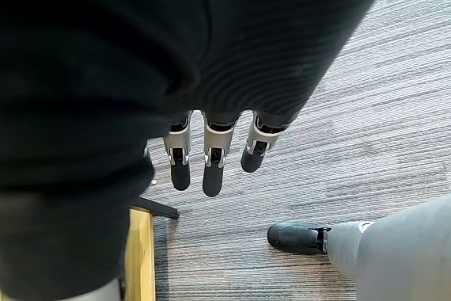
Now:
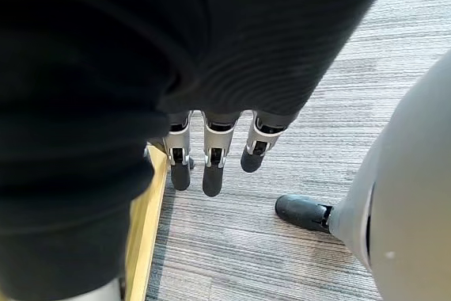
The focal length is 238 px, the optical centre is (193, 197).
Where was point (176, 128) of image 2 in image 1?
on the gripper
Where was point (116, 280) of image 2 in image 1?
on the gripper
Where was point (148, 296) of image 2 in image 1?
out of view
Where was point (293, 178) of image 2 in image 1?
[277, 206]
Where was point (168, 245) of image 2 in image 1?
out of view
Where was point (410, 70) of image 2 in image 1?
[356, 83]
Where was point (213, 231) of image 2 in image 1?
[213, 276]
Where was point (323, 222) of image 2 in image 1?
[318, 245]
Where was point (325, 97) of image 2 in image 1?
hidden
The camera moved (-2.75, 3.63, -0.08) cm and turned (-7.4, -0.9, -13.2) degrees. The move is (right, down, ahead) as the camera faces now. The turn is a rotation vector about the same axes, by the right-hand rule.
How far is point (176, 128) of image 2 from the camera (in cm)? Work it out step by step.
Match in image 1: it moves with the camera, so can't triangulate
Depth ≈ 11.9 cm
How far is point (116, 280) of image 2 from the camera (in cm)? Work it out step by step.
Match in image 1: it moves with the camera, so can't triangulate
Depth ≈ 6.2 cm
